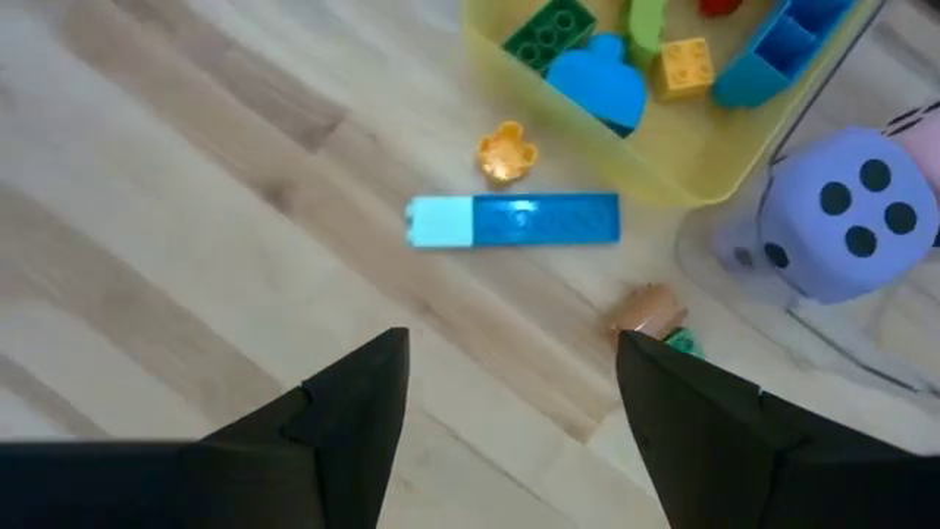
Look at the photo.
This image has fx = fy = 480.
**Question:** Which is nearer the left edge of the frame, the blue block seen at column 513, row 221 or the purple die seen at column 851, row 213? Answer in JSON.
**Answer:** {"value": "the blue block"}

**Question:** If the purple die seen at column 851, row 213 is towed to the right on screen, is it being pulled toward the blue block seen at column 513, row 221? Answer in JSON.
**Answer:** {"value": "no"}

